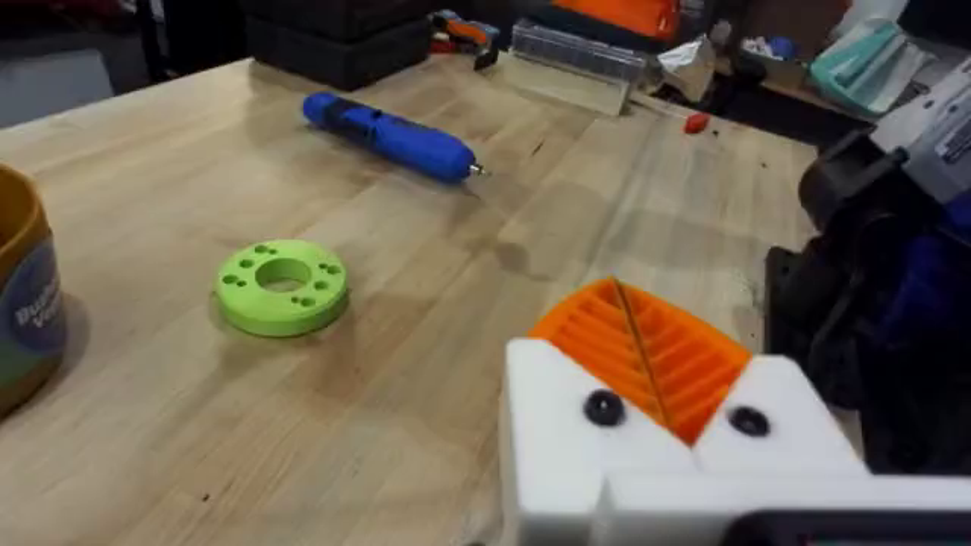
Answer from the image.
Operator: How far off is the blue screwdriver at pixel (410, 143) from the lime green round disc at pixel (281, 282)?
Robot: around 21.8 cm
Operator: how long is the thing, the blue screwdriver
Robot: around 21.6 cm
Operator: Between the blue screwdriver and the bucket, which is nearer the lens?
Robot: the bucket
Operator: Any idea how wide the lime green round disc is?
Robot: around 8.5 cm
